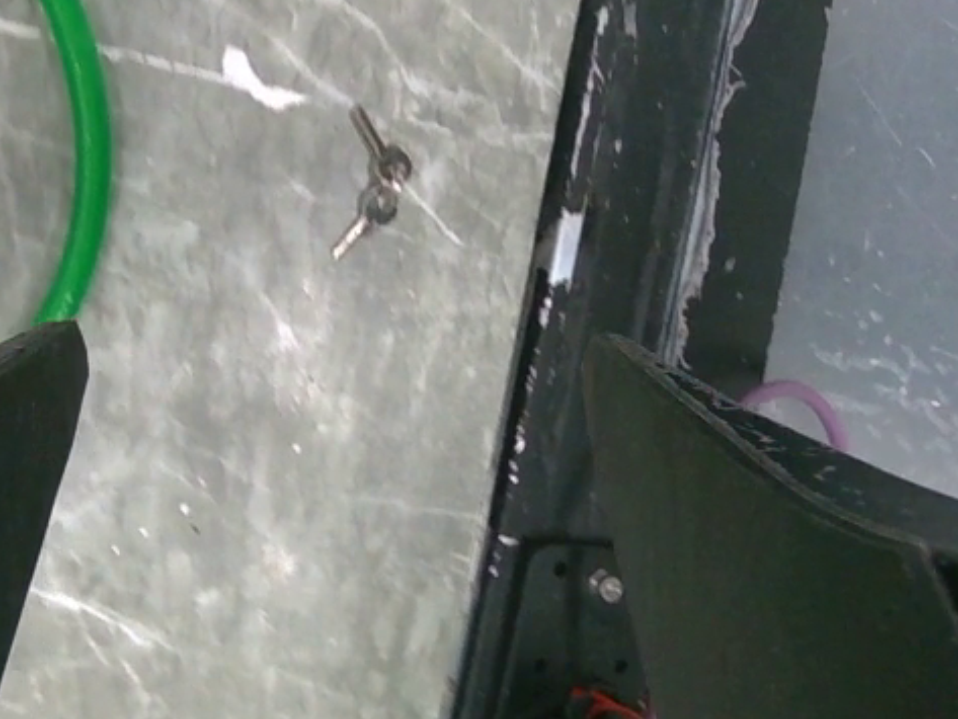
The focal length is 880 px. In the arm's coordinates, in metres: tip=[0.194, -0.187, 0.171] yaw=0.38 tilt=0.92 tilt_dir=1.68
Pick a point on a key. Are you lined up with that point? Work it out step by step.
Key: at (379, 199)
Going straight down, the gripper lands at: (196, 290)
Error right in the image ≈ 0.067 m
Error up in the image ≈ 0.033 m
Image right, in the arm's axes = (cos(yaw), sin(yaw)) = (cos(0.38), sin(0.38)) = (0.929, 0.371)
Image up, in the arm's axes = (-sin(yaw), cos(yaw)) = (-0.371, 0.929)
Move = error right × image right + error up × image up = 0.067 × (0.929, 0.371) + 0.033 × (-0.371, 0.929) = (0.050, 0.056) m
Target = tip + move = (0.194, -0.187) + (0.050, 0.056) = (0.244, -0.131) m
Length of the move = √(0.050² + 0.056²) = 0.075 m
Lined up (within 0.02 m)? 0.075 ≥ 0.02, so no
